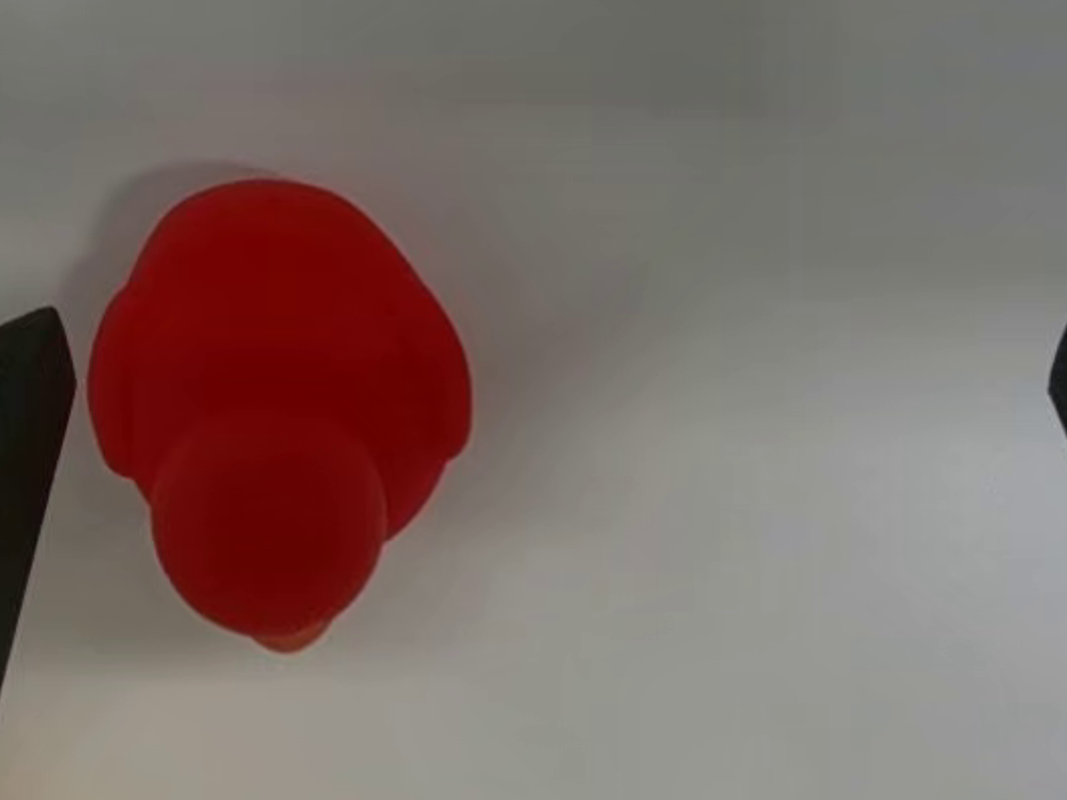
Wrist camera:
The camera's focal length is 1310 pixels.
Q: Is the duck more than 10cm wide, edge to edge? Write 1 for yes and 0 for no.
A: 0
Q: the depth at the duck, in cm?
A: Roughly 14.9cm from the viewpoint.
